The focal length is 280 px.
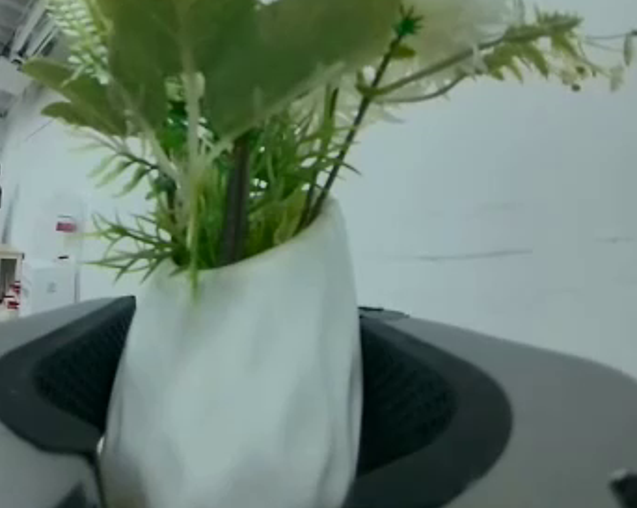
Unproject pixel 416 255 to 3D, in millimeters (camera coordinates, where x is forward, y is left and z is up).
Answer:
(882, -292, -12)

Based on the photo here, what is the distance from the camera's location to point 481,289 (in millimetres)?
825

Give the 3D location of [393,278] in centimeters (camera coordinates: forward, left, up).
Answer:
(90.3, -22.8, -7.6)

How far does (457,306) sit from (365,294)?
26.8cm

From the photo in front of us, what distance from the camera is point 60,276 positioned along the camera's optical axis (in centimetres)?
148.8

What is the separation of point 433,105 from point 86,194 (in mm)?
2202

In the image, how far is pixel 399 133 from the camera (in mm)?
875

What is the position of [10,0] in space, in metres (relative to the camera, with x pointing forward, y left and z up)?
(1.103, 3.667, 2.886)

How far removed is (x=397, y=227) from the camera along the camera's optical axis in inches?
35.24

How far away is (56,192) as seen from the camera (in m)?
1.426

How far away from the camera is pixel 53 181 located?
1888 mm

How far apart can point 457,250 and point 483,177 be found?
223 millimetres

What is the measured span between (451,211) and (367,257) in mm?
286

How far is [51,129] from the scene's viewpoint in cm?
200.8

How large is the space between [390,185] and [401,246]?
0.629 feet

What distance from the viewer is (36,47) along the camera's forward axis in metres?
1.455

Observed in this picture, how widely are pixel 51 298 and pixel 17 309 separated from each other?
1.761 feet

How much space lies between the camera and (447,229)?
33.45 inches
